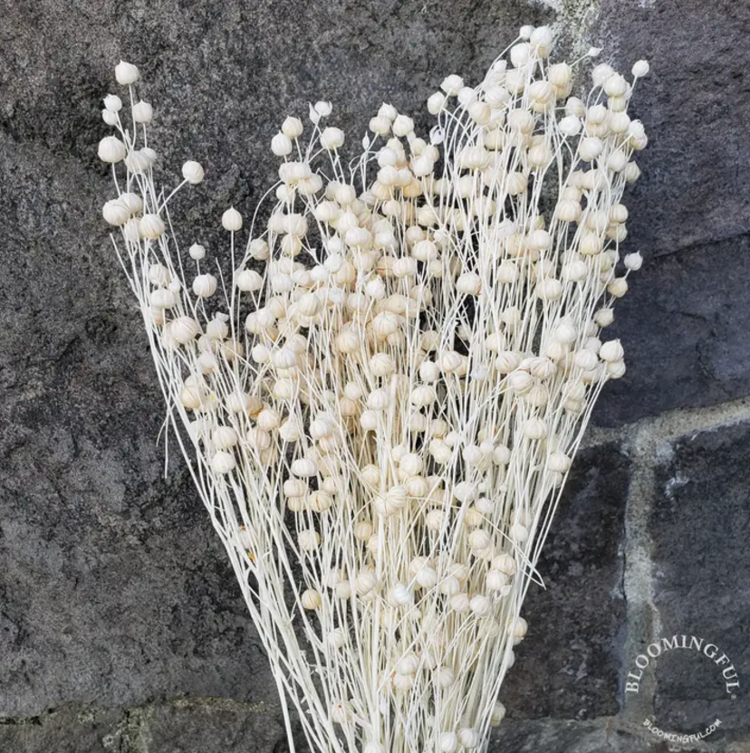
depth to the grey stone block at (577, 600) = 50 cm
